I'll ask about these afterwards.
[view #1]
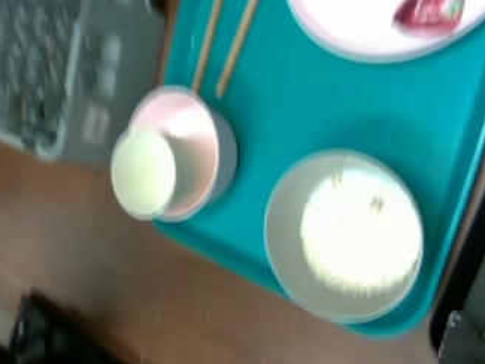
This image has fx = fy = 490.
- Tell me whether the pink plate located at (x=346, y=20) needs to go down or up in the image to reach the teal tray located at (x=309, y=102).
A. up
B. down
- B
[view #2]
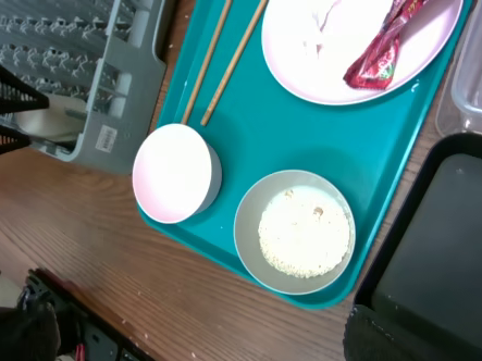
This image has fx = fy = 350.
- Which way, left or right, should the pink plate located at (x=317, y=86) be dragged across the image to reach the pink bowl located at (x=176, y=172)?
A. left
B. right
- A
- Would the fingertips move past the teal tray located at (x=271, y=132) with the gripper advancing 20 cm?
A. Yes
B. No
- B
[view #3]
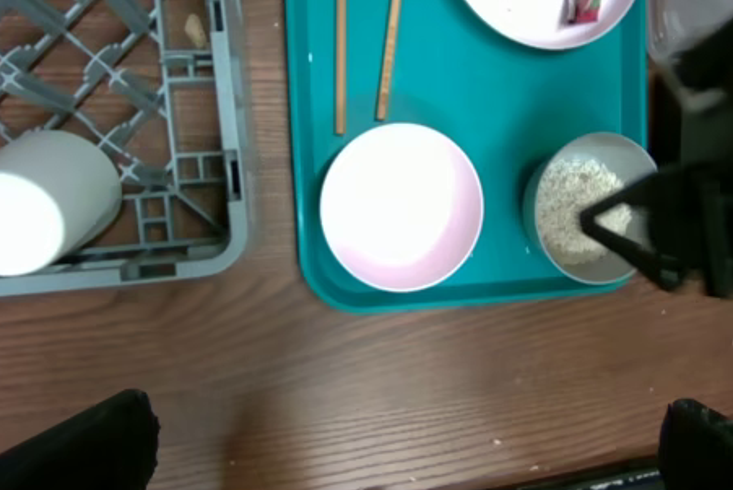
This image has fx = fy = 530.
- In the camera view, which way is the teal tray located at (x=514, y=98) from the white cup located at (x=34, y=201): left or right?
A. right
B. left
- A
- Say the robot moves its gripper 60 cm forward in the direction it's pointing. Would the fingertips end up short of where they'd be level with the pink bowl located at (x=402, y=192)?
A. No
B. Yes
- A
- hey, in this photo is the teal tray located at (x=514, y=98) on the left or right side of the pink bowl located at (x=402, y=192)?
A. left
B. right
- B
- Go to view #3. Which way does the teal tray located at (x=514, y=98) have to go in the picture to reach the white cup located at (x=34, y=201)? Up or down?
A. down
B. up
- A
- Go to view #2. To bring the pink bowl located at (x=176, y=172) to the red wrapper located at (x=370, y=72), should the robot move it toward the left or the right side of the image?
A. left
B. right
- B
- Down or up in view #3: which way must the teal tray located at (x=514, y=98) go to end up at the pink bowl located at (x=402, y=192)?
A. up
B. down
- B
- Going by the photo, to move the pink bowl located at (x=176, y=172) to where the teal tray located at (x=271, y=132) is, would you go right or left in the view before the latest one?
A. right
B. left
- A
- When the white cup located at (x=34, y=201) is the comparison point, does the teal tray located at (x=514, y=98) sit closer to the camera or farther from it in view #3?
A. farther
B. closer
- A
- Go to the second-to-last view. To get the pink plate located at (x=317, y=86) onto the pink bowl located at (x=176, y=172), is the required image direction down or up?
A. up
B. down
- B
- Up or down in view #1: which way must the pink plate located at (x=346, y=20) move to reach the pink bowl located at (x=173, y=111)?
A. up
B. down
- B
